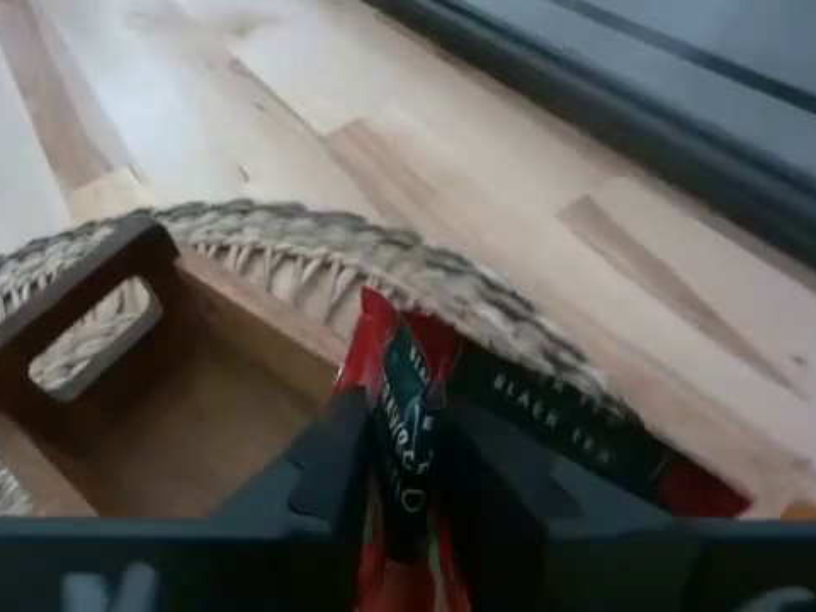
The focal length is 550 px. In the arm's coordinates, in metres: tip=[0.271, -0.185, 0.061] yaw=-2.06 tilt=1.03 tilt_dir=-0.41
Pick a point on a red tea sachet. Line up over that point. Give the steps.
Red tea sachet: pixel (400, 446)
Spot straight below the gripper: (412, 521)
Offset right in the picture ≈ 0.000 m
Offset up in the picture ≈ -0.017 m (measured parallel to the ground, though from here the point appears above the landing spot)
Picture right, in the arm's axes = (cos(yaw), sin(yaw)) = (cos(-2.06), sin(-2.06)) = (-0.470, -0.883)
Picture up, in the arm's axes = (-sin(yaw), cos(yaw)) = (0.883, -0.470)
Move = offset right × picture right + offset up × picture up = 0.000 × (-0.470, -0.883) + (-0.017) × (0.883, -0.470) = (-0.015, 0.008) m
Target = tip + move = (0.271, -0.185) + (-0.015, 0.008) = (0.256, -0.177) m
Distance to move = √((-0.015)² + 0.008²) = 0.017 m
Lined up before moving (within 0.02 m)? 0.017 < 0.02, so yes
